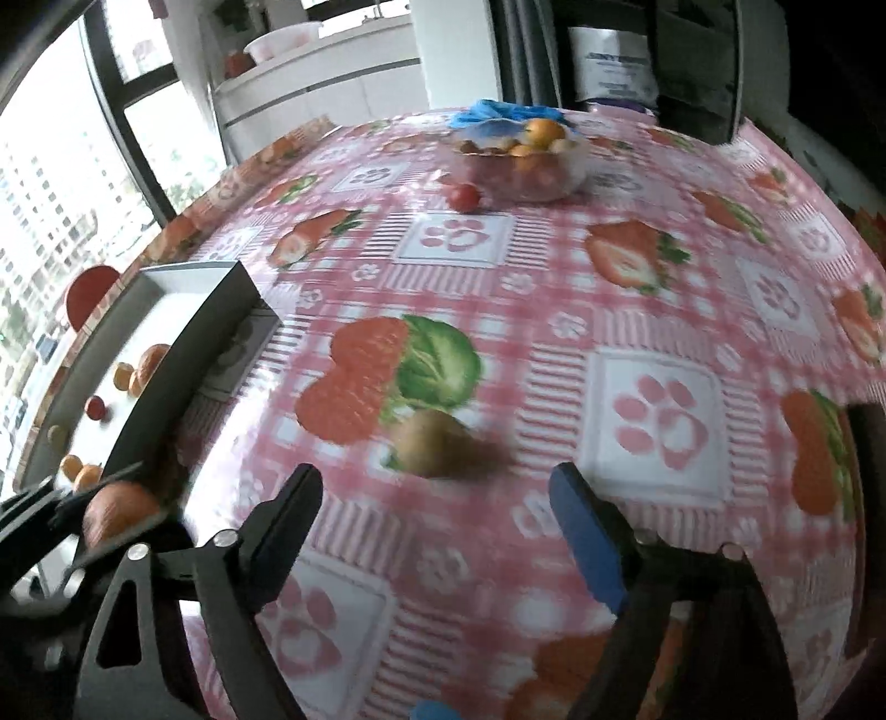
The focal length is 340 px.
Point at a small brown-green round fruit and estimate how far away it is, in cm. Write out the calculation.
Location: (432, 443)
Endpoints: (392, 443), (470, 443)
Size in the image = 470 − 392 = 78 px
Real size ≈ 3.0 cm
Distance = focal length × real size ÷ size in the image = 340 × 3.0 ÷ 78 = 13.1 cm
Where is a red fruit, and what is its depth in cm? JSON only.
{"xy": [463, 198], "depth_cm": 22.5}
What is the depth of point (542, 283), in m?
0.181
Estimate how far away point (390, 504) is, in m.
0.127
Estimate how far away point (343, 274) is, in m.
0.218
